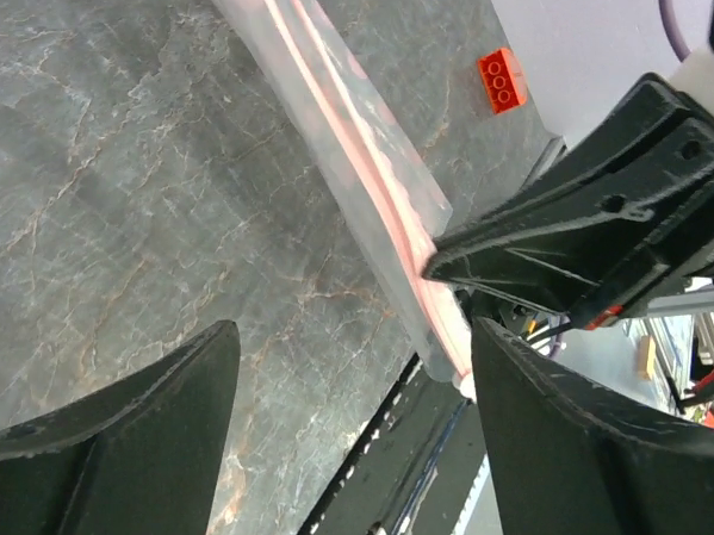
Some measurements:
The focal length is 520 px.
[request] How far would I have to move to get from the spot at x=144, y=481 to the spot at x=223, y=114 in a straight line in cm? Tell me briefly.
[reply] 26.1 centimeters
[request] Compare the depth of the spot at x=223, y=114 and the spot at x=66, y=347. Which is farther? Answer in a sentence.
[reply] The spot at x=223, y=114 is farther.
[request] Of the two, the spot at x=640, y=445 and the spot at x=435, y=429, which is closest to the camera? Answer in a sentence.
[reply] I'd say the spot at x=640, y=445.
